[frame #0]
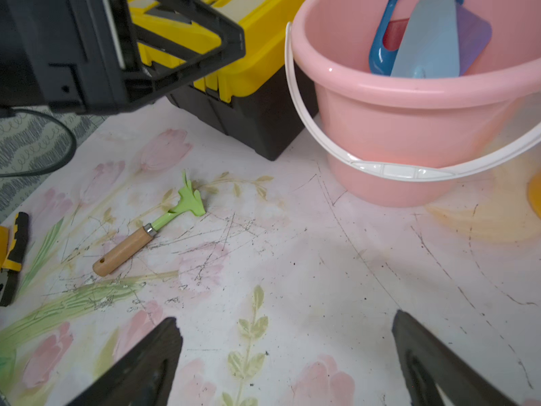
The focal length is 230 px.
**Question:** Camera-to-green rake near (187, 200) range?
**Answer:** ~36.7 centimetres

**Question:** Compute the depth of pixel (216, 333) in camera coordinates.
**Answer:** ~26.6 centimetres

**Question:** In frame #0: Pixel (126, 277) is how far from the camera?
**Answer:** ~33.5 centimetres

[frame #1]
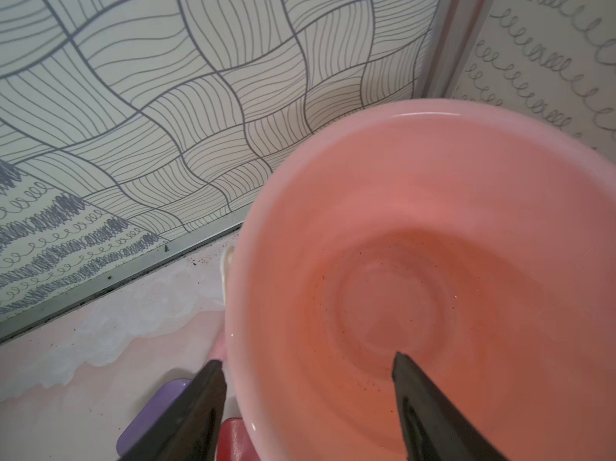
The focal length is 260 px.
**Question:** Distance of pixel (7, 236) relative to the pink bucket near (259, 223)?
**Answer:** ~28.2 centimetres

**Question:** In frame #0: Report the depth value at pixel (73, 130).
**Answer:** ~56.9 centimetres

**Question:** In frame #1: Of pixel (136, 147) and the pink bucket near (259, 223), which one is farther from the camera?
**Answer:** Pixel (136, 147)

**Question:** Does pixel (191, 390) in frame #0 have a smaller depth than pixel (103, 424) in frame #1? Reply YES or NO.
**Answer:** YES

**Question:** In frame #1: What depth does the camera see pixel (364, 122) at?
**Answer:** ~16.1 centimetres

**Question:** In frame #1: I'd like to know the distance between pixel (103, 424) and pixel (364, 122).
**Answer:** ~40.6 centimetres

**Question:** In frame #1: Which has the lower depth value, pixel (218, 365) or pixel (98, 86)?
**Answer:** Pixel (218, 365)

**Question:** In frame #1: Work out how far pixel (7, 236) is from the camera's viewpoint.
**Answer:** ~24.9 centimetres

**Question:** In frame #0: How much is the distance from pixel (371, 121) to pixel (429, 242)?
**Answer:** ~16.6 centimetres

